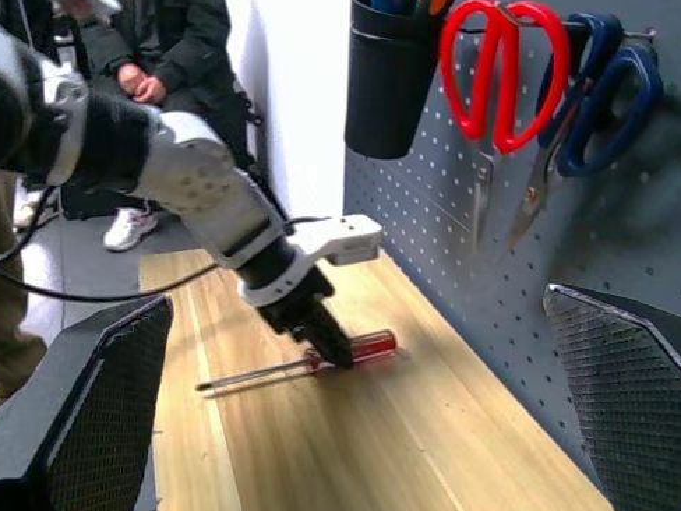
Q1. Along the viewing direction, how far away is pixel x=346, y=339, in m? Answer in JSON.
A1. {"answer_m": 0.474}

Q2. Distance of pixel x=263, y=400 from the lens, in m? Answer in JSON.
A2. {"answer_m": 0.438}

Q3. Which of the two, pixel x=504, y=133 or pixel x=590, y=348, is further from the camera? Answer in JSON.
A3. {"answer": "pixel x=504, y=133"}

